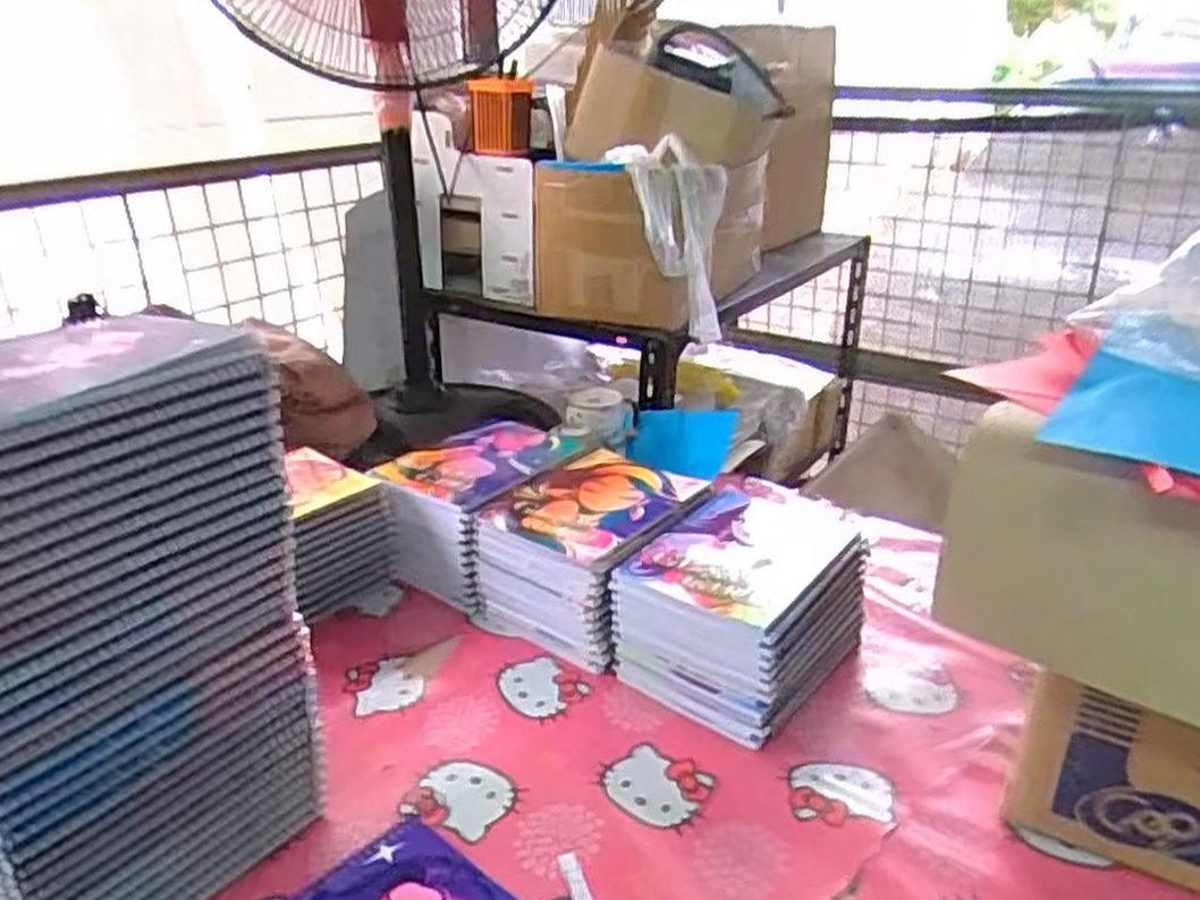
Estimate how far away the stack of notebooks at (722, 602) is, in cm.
82.5
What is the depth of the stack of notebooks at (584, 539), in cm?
91.3
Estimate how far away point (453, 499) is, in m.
0.94
